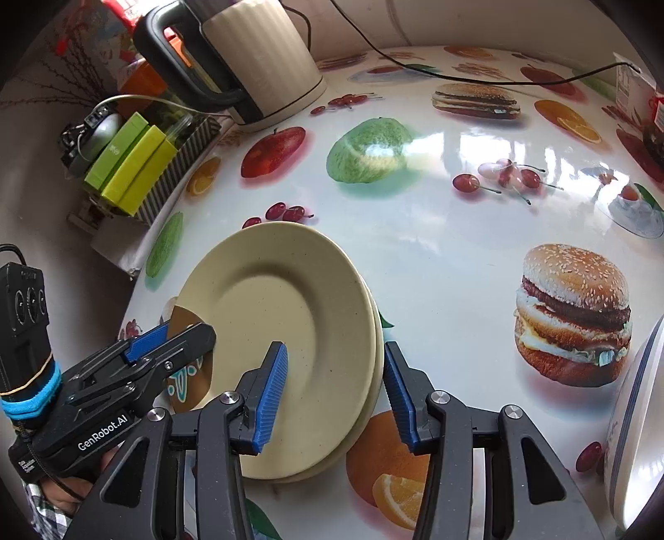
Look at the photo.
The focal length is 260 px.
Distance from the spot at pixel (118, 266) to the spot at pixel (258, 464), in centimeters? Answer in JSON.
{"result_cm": 45.7}

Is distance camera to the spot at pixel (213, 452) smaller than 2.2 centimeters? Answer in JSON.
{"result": false}

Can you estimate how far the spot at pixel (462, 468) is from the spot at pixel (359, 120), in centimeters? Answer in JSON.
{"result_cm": 26.9}

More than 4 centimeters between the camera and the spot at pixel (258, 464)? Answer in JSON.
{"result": true}

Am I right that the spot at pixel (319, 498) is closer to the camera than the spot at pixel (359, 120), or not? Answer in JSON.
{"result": true}

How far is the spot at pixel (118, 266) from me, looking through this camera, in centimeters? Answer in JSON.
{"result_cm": 35.0}

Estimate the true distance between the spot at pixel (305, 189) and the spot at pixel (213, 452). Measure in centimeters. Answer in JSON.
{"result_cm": 19.3}

